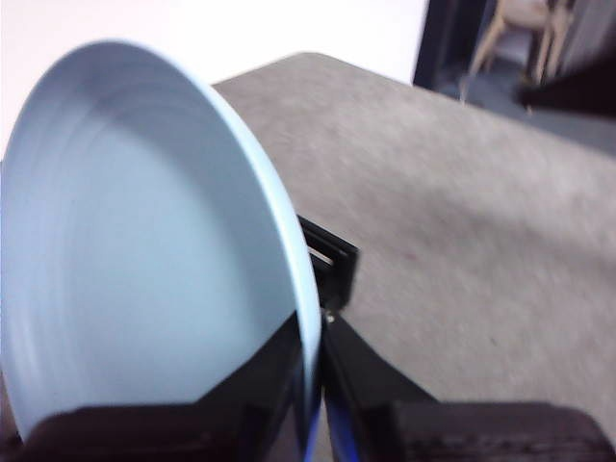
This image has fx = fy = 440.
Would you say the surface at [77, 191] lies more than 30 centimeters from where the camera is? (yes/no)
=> no
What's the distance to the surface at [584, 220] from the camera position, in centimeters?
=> approximately 63.5 centimeters
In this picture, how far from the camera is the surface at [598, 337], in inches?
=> approximately 18.8 inches
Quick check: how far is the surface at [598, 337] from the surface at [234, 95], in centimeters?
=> approximately 70.5 centimeters
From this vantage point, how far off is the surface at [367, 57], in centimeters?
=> approximately 131.0 centimeters
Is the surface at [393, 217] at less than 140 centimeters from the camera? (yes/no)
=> yes
